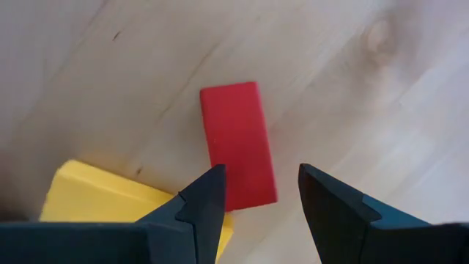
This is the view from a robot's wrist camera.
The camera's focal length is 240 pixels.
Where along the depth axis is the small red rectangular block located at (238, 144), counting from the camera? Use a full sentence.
The distance from the camera to the small red rectangular block located at (238, 144) is 12.3 cm.
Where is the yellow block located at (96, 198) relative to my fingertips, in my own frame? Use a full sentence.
Relative to the jaws and in their own frame, the yellow block located at (96, 198) is 8.4 cm to the left, 1.9 cm down and 0.9 cm forward.
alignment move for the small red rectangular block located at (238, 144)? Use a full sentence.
You point straight at the small red rectangular block located at (238, 144) after moving 0.9 cm to the left and 0.8 cm up.
